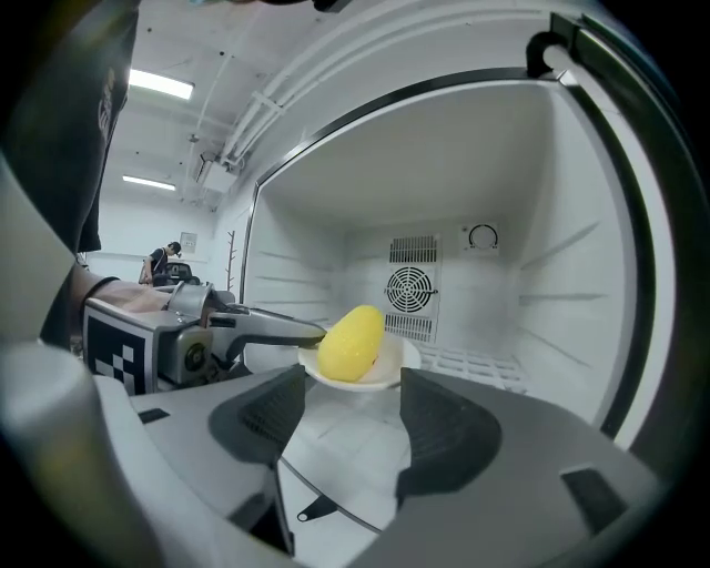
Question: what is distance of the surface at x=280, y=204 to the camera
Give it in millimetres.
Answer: 260

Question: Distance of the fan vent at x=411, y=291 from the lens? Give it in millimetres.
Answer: 284

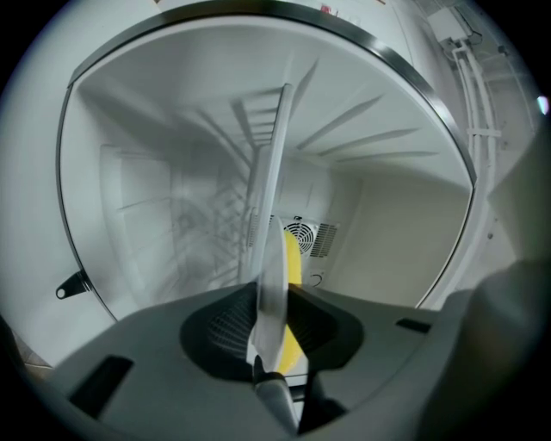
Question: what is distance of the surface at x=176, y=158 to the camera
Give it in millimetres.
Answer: 177

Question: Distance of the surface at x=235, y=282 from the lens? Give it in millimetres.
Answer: 310

